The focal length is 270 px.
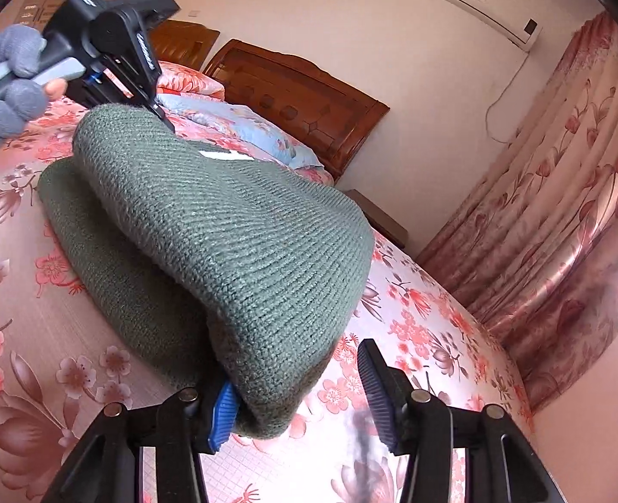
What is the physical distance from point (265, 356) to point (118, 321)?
9.4 centimetres

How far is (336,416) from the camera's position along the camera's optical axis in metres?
0.149

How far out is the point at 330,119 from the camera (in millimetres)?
1615

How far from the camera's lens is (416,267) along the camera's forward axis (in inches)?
19.01

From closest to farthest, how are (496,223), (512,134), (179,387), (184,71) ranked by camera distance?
(179,387) < (496,223) < (184,71) < (512,134)

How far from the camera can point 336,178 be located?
5.618 ft

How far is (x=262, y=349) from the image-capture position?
0.085m

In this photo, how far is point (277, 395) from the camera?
8.5 cm

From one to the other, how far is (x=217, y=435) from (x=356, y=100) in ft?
6.128

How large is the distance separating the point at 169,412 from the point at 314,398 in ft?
0.373

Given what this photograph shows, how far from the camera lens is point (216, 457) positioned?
9.4 centimetres

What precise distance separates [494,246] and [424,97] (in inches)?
47.59

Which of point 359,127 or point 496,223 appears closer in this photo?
point 496,223

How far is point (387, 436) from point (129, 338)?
132mm

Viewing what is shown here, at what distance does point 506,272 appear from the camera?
58.9 cm

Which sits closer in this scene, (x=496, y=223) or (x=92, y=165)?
(x=92, y=165)

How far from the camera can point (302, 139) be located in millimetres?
1687

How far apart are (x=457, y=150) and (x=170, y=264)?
5.971 feet

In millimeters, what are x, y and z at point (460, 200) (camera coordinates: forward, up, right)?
(1515, 353, 988)

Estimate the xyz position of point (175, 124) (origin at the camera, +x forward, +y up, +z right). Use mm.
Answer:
(400, 236, -239)

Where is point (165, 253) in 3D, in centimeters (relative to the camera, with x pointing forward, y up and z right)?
(8.4, 0.0, -5.0)

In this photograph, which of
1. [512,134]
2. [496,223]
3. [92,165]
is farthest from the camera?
[512,134]

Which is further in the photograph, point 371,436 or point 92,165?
point 371,436
